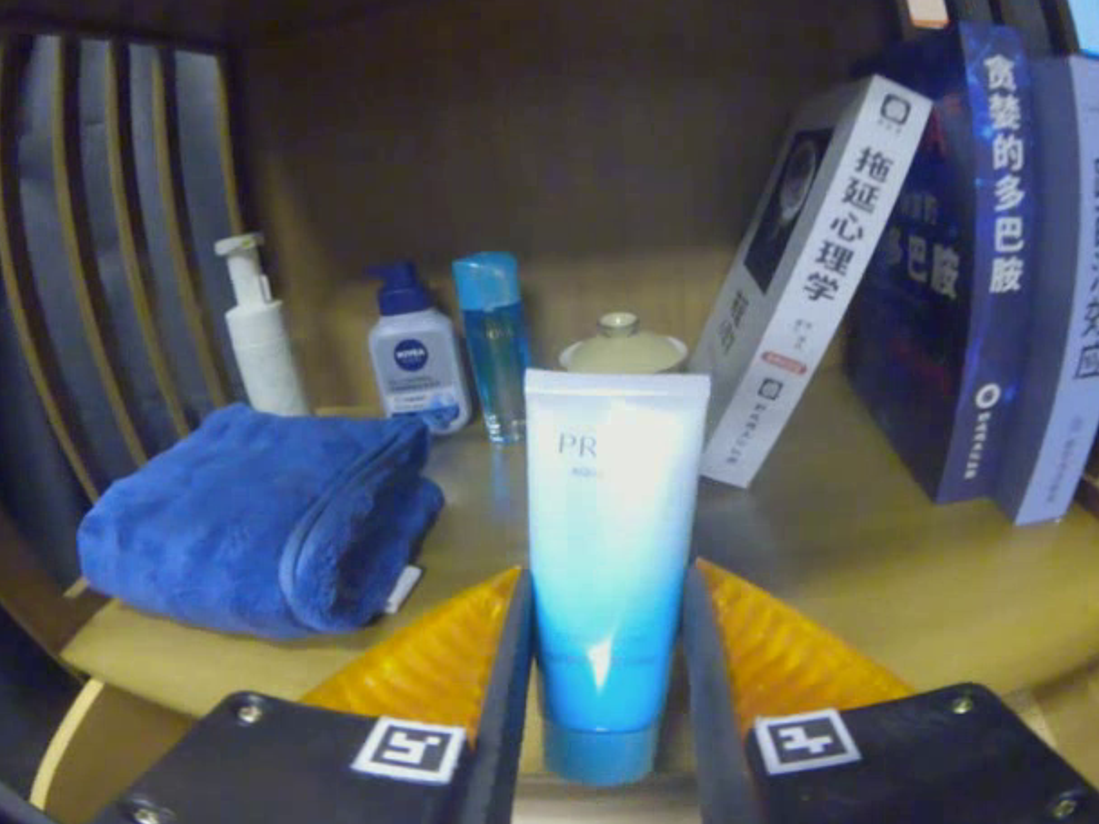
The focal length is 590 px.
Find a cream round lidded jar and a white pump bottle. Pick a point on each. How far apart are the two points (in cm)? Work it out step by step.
Cream round lidded jar: pixel (624, 351), depth ≈ 36.6 cm
White pump bottle: pixel (257, 335), depth ≈ 34.1 cm
Gap across the image ≈ 24.1 cm
Depth gap = 36.6 - 34.1 = 2.5 cm
Total distance = sqrt(gap across the image^2 + depth gap^2) = sqrt(24.1^2 + 2.5^2) = 24.2 cm
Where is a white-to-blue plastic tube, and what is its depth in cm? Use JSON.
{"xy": [613, 541], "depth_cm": 12.4}
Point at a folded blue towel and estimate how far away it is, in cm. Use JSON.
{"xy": [263, 519], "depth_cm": 20.8}
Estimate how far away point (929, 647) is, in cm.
18.0
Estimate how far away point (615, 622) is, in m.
0.12
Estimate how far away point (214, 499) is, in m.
0.22
